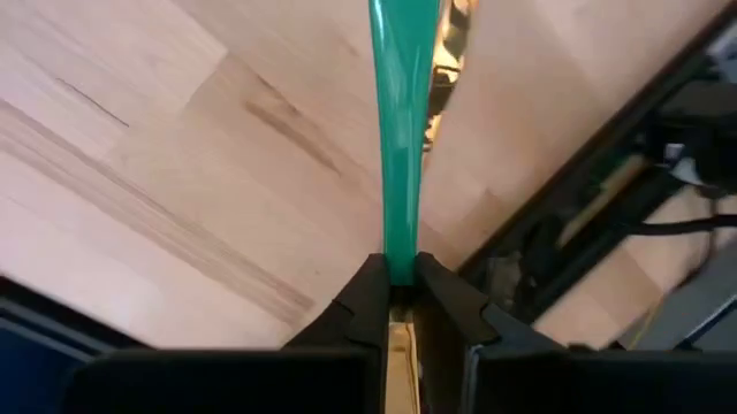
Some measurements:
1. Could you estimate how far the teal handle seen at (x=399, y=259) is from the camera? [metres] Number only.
0.095
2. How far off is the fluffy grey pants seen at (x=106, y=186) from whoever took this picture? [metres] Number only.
not in view
